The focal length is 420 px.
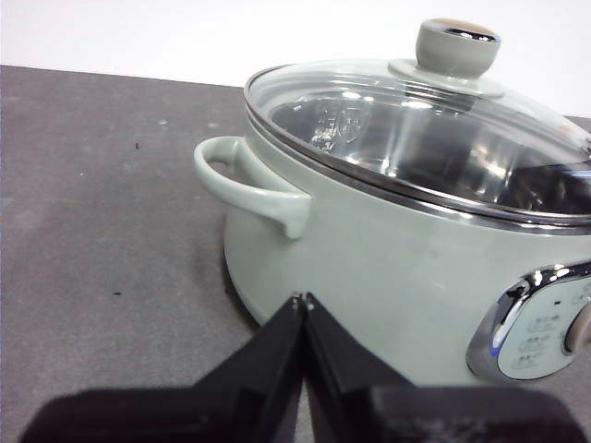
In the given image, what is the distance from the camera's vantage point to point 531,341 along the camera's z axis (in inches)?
7.88

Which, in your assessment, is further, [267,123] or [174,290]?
[174,290]

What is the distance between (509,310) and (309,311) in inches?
4.70

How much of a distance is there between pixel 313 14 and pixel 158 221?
0.522 meters

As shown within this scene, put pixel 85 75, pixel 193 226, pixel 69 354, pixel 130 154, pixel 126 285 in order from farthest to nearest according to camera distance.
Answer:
1. pixel 85 75
2. pixel 130 154
3. pixel 193 226
4. pixel 126 285
5. pixel 69 354

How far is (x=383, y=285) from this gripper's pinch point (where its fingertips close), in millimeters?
73

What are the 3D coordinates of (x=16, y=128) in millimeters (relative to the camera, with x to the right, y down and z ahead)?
(-319, -104, 468)

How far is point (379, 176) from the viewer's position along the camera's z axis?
177 mm

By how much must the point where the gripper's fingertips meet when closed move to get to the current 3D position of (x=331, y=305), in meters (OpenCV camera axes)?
(0.015, 0.016, 0.080)

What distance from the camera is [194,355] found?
25.8 cm

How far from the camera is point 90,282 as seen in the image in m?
0.294

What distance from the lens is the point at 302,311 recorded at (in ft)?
0.378

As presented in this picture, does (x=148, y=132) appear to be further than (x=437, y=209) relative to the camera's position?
Yes

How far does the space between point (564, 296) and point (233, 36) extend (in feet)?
2.172

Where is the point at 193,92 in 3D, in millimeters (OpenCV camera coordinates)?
(-174, -207, 673)

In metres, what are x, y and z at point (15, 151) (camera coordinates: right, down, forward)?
(-0.291, -0.071, 0.426)

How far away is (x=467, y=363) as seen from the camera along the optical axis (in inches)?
8.10

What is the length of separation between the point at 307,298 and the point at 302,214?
3.09 inches

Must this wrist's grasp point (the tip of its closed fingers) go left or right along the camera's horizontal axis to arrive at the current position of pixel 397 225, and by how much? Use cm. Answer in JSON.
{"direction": "right", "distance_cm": 4.1}

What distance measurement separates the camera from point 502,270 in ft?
0.601

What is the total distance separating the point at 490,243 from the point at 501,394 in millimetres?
133

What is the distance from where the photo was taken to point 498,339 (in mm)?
196

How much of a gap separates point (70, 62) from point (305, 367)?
719mm

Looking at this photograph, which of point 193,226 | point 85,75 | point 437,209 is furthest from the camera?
point 85,75

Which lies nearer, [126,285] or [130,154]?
[126,285]

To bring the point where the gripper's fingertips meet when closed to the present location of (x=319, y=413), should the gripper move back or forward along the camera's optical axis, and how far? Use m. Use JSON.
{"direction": "back", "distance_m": 0.036}

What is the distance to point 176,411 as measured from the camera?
5.4cm
